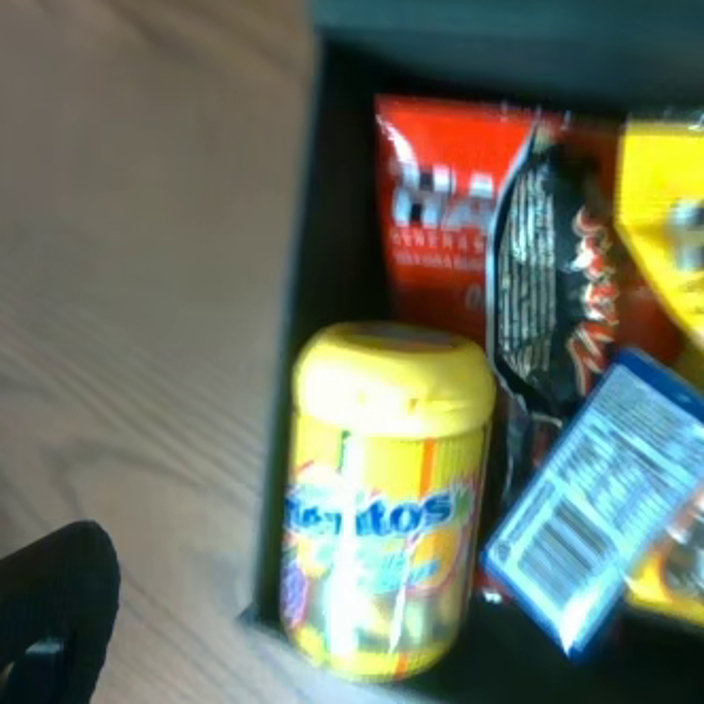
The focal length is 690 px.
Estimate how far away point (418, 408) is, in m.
0.176
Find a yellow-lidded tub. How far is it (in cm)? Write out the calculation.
Position in the image: (395, 386)
Edge pixels: (288, 489), (475, 514)
Size in pixels = sqrt((475 - 288)^2 + (514 - 489)^2) = 189 px
Actual size ≈ 5.3 cm
Distance from the camera = focal length * actual size / size in pixels = 690 * 5.3 / 189 = 19.3 cm
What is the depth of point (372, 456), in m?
0.178
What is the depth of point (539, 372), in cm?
19.6
